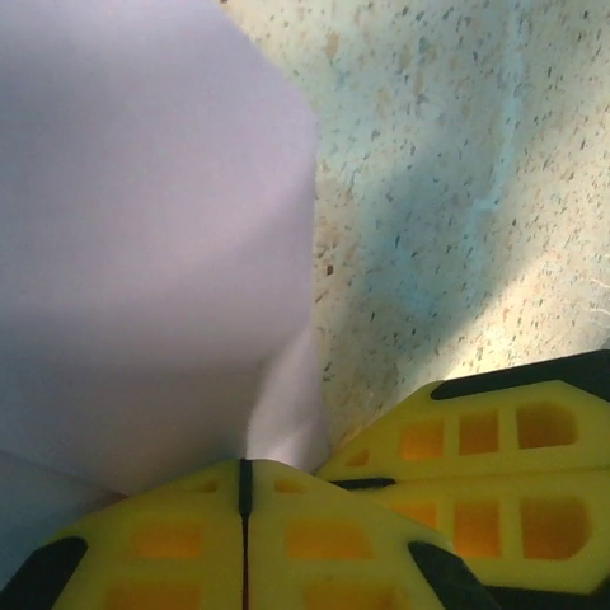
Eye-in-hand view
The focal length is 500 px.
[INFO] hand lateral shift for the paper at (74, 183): left 0.8 in
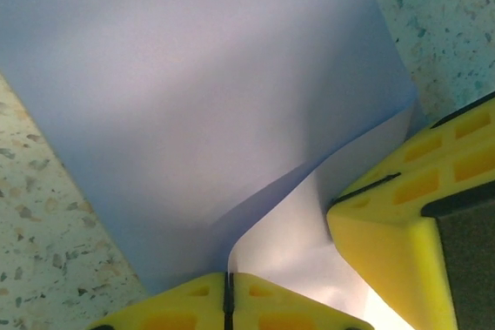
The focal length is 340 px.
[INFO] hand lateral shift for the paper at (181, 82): left 0.5 in
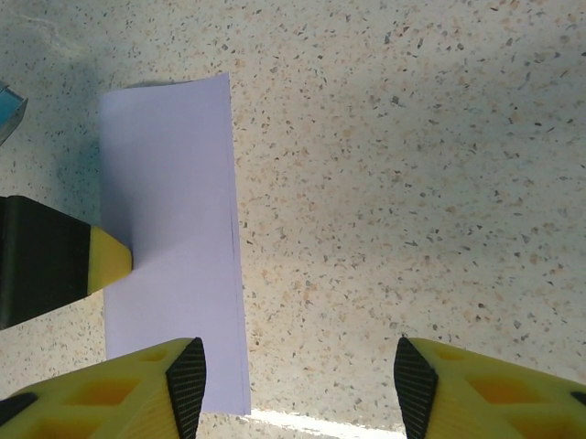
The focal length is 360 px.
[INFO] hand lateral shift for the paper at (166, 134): left 3.3 in
